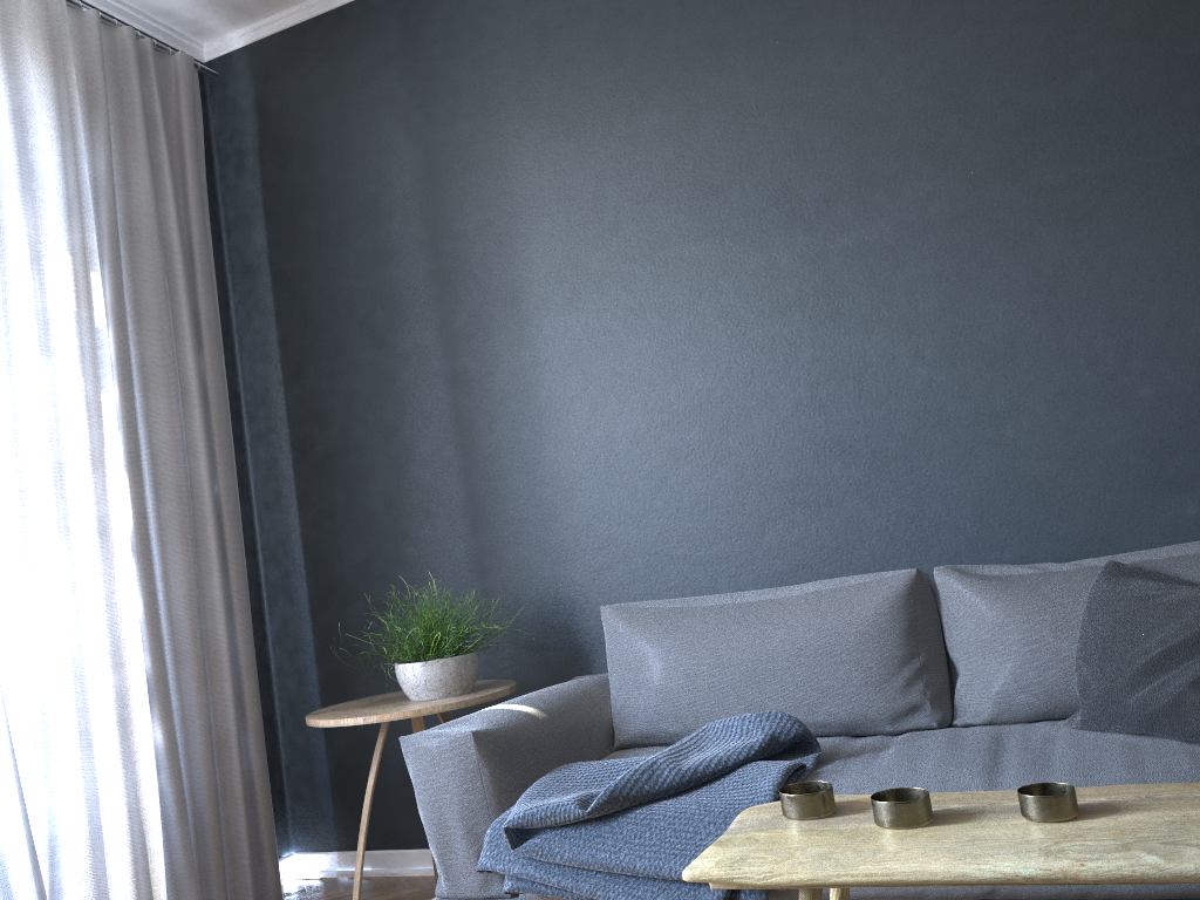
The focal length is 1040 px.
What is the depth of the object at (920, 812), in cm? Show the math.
Edges: (780, 804), (1077, 804)
True size ~ 36.6 cm
Size in the image = 1077 - 780 = 297 px
Depth = focal length * true size / size in the image = 1040 * 36.6 / 297 = 128.2 cm
